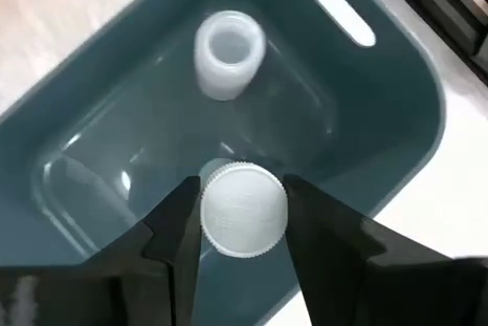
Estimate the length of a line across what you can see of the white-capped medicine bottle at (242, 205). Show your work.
Real size ≈ 2.6 cm
Opposite edges: (241, 161), (245, 258)
Size in the image = √((245 − 241)² + (258 − 161)²) = 97 px
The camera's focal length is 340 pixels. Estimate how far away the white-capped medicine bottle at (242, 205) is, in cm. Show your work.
Depth = focal length × real size ÷ size in the image = 340 × 2.6 ÷ 97 = 9.1 cm
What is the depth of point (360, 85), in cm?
17.9
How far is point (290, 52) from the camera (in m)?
0.21
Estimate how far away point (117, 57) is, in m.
0.18
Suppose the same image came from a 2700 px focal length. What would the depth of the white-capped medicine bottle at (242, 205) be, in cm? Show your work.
Depth = focal length × real size ÷ size in the image = 2700 × 2.6 ÷ 97 = 72.4 cm
